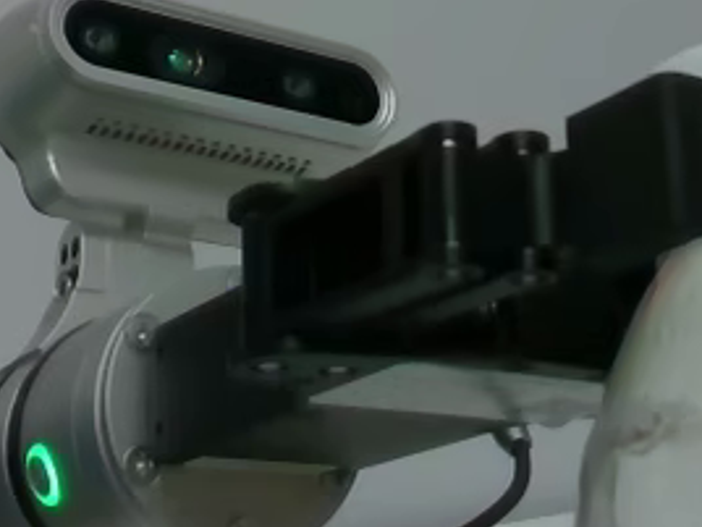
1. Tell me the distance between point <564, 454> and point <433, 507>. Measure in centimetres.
The estimated distance from point <433, 507> to point <564, 454> is 7.4 cm.
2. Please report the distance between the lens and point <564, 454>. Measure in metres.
From where the picture was taken, point <564, 454> is about 0.832 m away.
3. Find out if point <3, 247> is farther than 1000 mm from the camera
no
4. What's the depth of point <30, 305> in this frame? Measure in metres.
The range from the camera to point <30, 305> is 0.783 m.
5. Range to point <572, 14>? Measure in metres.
Relative to the camera, point <572, 14> sits at a depth of 0.783 m.
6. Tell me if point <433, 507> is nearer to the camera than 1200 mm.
yes
